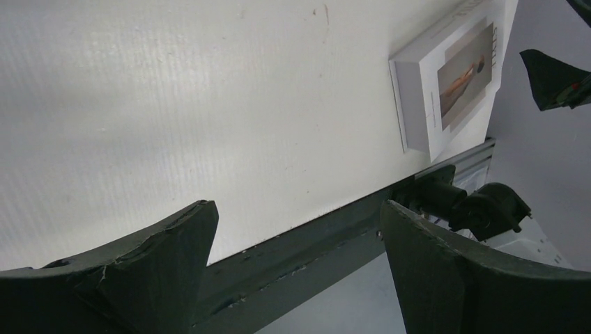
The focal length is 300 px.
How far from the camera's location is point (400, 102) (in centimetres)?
41.2

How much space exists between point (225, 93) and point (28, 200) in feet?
0.511

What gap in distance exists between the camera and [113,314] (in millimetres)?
70

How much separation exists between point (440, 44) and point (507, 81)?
41.2 centimetres

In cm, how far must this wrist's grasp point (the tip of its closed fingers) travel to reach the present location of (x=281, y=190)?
18.4

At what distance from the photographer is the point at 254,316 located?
0.369m

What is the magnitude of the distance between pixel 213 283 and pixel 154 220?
0.338 ft

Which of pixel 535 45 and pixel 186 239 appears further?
pixel 535 45

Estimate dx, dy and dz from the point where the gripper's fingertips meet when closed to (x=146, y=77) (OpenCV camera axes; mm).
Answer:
(-110, -86, 66)

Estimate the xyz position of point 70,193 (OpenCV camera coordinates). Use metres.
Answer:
(-0.160, 0.016, 0.207)

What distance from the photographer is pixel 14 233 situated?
0.635 feet

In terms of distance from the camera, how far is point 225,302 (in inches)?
13.04

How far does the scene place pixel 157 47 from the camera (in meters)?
0.215

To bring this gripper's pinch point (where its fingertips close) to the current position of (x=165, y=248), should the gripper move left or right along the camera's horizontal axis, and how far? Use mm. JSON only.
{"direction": "left", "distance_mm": 41}

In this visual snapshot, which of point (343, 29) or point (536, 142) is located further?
point (536, 142)

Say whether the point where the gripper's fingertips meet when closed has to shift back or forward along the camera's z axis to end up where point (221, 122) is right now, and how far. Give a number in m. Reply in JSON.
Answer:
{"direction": "forward", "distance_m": 0.115}

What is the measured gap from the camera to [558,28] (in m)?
0.562

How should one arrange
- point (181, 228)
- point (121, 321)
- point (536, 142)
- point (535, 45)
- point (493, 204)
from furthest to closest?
point (536, 142) → point (535, 45) → point (493, 204) → point (181, 228) → point (121, 321)

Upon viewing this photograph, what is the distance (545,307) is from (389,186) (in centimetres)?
43.6

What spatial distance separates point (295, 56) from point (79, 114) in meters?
0.186

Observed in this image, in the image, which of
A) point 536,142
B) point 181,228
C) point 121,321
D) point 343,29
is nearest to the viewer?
point 121,321

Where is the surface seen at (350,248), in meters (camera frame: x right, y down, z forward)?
(0.078, 0.119, 0.458)

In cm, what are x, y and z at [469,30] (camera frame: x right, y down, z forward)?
(22.7, -18.8, 39.6)

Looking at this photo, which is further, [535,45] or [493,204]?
[535,45]

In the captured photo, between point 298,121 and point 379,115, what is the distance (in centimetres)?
13.8

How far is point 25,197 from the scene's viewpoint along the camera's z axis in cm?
19.2

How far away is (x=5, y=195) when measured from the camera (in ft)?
0.608
